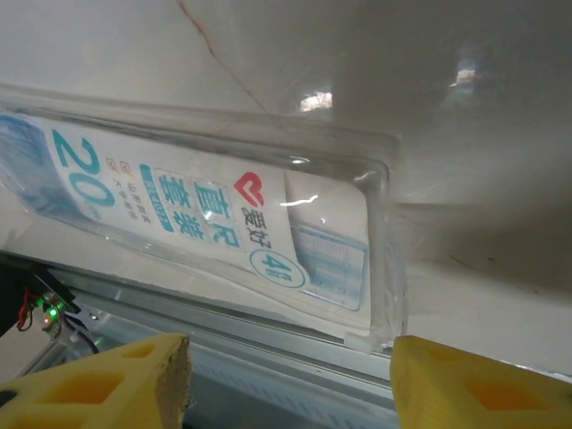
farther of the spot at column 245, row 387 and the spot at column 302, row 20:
the spot at column 245, row 387
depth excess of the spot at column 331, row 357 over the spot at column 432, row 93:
109 mm
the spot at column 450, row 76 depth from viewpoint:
66 mm
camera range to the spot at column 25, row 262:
363 mm
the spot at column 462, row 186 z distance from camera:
80 mm
